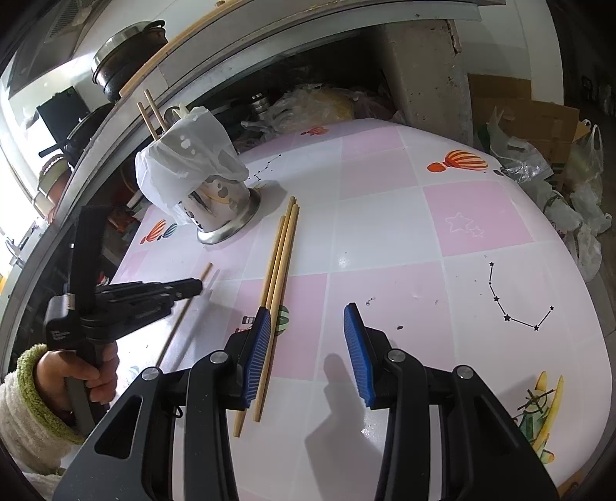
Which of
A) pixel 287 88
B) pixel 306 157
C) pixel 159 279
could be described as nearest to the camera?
pixel 159 279

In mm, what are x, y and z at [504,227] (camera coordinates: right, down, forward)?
(181, -24, 157)

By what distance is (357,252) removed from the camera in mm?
211

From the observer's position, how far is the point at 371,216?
231 mm

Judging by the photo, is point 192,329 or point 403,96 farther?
point 403,96

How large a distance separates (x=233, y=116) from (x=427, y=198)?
2.659ft

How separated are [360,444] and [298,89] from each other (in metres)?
0.59

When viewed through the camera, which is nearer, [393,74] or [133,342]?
[133,342]

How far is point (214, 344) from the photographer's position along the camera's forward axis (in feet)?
0.68

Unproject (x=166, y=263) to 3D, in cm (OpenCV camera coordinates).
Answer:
(-23.1, 1.5, 34.6)

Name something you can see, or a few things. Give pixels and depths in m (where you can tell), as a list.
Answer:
- counter (230,42)
- loose chopsticks (278,265): 0.235 m
- dark pot (127,58)

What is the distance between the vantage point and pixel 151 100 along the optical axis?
0.788 ft

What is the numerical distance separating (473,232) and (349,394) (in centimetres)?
16.8

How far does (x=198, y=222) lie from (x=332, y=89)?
0.45 metres

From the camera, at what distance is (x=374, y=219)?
0.23 m

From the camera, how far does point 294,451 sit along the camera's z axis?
0.395 ft

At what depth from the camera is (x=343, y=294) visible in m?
0.19

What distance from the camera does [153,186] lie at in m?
0.23
